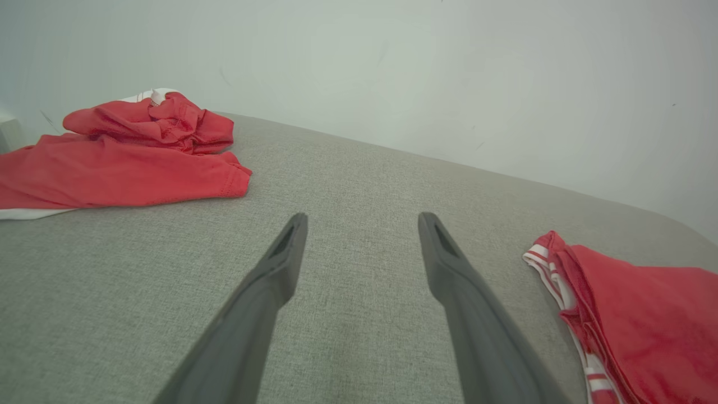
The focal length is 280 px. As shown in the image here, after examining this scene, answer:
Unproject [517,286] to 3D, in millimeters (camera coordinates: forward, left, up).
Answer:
(240, -142, -66)

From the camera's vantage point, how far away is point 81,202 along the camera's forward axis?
0.693 feet

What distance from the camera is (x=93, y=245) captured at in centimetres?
19.3

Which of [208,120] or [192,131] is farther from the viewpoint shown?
[208,120]

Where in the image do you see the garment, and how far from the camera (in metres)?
[645, 314], 0.204 metres

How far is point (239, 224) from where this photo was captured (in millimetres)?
234

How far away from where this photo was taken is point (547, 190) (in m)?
0.459

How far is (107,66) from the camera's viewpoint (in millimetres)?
563

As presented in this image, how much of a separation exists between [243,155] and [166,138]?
0.083 metres

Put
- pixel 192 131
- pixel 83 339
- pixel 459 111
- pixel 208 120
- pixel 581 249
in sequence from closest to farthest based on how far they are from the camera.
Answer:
1. pixel 83 339
2. pixel 581 249
3. pixel 192 131
4. pixel 208 120
5. pixel 459 111

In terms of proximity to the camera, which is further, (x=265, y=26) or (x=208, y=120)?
(x=265, y=26)

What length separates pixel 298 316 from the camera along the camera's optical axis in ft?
0.601

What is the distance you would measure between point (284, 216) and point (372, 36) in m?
0.456

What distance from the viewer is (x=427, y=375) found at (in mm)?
170

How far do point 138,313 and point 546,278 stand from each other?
12.88 inches

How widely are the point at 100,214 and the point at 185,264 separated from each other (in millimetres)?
98

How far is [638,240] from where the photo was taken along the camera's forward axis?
0.365 m

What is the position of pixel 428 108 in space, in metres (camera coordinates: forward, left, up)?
(0.590, -0.151, 0.232)
